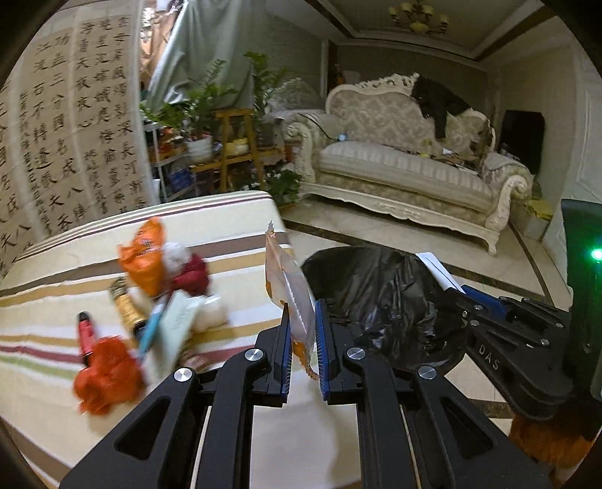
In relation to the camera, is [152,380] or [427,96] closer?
[152,380]

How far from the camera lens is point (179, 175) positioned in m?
1.29

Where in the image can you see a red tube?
[85,333]

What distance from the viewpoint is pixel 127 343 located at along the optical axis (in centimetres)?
15.9

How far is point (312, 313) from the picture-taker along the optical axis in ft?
0.36

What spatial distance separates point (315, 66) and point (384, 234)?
13.487ft

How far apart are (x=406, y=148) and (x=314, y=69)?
3301 mm

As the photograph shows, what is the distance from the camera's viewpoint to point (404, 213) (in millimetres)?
1487

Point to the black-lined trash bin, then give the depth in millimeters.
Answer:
(376,293), 398 millimeters

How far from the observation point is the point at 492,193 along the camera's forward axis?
3.685 ft

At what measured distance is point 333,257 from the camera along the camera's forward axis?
1.304ft

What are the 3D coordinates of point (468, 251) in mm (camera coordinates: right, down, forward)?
(1167, -12, 1337)

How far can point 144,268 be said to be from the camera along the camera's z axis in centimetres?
17.6

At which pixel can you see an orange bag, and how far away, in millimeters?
[145,256], 185 millimeters

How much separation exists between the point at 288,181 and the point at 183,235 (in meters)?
1.29

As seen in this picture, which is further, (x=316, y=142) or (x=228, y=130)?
(x=316, y=142)

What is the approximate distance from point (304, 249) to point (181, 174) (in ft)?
3.10

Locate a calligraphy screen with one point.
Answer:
(75, 132)

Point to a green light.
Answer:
[597, 254]

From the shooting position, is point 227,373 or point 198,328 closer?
point 227,373

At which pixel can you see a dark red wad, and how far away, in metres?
(192, 275), 0.199 metres

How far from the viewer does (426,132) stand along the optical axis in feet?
5.16

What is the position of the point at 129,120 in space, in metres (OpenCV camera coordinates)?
(-0.785, -0.599, 0.685)
